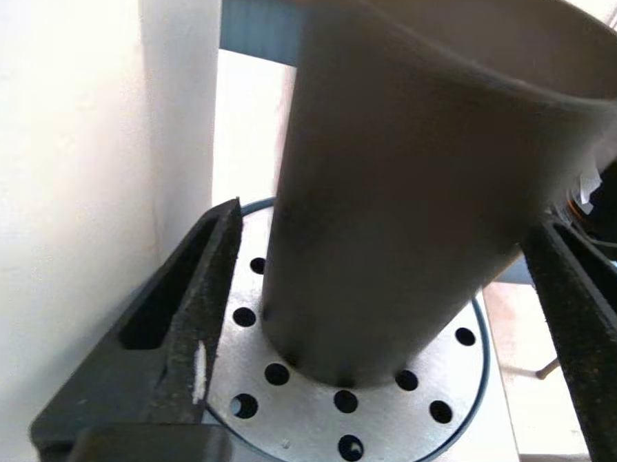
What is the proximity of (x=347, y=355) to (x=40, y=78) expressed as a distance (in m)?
0.099

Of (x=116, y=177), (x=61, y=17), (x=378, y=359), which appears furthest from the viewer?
(x=378, y=359)

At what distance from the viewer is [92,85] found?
6.9 cm

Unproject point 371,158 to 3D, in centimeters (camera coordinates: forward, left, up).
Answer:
(8.1, -1.2, 1.3)

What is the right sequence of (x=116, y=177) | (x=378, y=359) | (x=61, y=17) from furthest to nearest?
(x=378, y=359) → (x=116, y=177) → (x=61, y=17)

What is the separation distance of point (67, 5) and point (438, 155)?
0.187 feet

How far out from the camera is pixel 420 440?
137 millimetres

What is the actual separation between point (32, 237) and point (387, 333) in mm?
83

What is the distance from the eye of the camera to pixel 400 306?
0.356 feet

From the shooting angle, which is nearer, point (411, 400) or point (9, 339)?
point (9, 339)

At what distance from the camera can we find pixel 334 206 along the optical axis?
3.70 inches

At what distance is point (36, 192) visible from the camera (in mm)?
70

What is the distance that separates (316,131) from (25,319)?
0.204 ft

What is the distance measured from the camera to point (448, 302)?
0.111 m

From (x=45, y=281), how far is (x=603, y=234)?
0.407m

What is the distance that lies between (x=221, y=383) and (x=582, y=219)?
1.158 ft

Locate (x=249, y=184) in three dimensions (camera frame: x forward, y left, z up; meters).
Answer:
(0.286, 0.036, 0.029)

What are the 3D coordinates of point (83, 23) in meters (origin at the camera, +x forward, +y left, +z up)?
(0.063, 0.030, 0.028)

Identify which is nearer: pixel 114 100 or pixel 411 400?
pixel 114 100

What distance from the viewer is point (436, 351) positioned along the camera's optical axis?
0.162 meters

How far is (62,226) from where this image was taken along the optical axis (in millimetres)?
77

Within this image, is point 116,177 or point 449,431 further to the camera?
point 449,431

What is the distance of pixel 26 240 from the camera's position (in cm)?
7.3
